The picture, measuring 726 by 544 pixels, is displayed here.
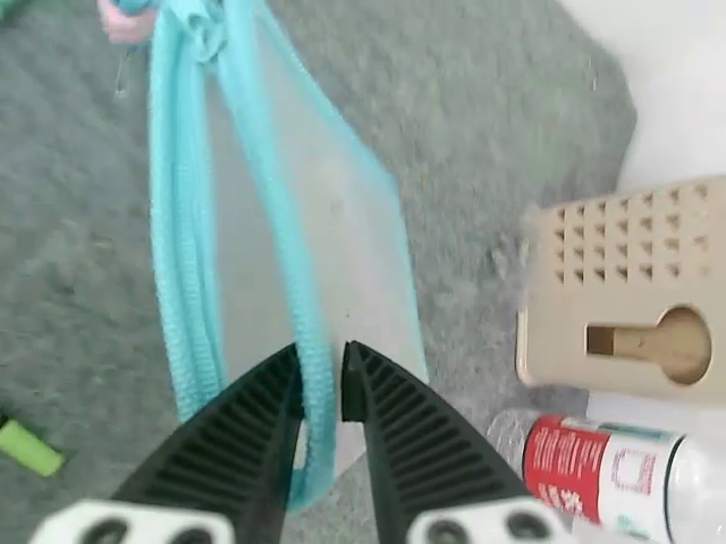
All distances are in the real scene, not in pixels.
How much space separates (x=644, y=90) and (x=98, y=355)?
525mm

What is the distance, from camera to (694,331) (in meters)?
0.290

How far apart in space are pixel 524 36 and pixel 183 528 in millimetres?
419

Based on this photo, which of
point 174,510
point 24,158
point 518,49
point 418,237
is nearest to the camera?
point 174,510

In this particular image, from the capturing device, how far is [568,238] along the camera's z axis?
1.172 feet

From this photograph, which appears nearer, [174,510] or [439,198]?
[174,510]

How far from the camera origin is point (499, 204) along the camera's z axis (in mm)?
371

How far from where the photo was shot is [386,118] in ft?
1.014

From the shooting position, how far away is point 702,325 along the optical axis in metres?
0.287

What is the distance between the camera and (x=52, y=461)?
7.59 inches

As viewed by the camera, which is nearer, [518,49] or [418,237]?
[418,237]

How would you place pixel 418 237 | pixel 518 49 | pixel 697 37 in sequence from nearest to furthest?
pixel 418 237 < pixel 518 49 < pixel 697 37

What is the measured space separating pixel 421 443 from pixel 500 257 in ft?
0.945

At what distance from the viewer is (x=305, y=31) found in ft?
0.907

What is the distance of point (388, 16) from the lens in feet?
1.030

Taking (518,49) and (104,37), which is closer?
(104,37)

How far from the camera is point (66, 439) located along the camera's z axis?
7.84 inches

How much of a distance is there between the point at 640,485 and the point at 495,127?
24.6 cm

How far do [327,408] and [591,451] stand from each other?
24.4cm

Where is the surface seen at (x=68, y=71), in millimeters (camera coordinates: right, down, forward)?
(-123, -81, 206)

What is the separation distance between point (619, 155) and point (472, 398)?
0.291m

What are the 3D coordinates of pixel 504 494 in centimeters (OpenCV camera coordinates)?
(2.1, 3.5, 8.1)

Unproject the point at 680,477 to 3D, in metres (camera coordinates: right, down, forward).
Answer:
(0.160, 0.107, 0.268)
